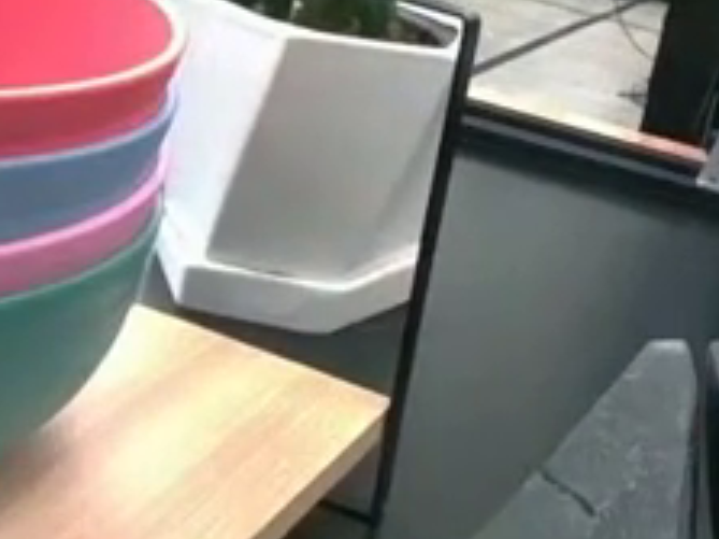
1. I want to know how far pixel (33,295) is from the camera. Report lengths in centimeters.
25.8 centimeters.
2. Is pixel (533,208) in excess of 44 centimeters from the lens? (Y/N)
Y.
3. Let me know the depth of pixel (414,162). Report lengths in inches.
19.3 inches.
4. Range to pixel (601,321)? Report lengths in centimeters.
55.4 centimeters.
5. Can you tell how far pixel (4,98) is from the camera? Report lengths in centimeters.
23.0 centimeters.
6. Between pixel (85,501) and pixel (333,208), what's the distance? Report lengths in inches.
8.6 inches.
